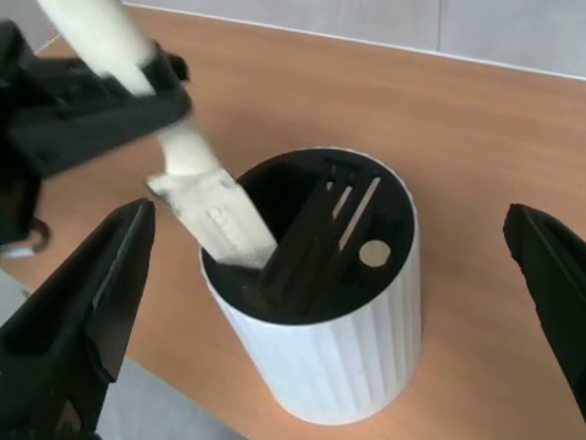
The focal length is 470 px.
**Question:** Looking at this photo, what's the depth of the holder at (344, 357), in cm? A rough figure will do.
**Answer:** 30 centimeters

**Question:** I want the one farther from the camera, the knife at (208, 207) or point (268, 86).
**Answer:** point (268, 86)

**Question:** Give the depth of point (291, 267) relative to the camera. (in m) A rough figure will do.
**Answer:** 0.30 meters

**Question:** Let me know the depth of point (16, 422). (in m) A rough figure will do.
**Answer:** 0.06 meters

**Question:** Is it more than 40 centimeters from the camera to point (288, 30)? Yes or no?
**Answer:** yes

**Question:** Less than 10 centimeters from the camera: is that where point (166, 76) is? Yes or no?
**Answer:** no

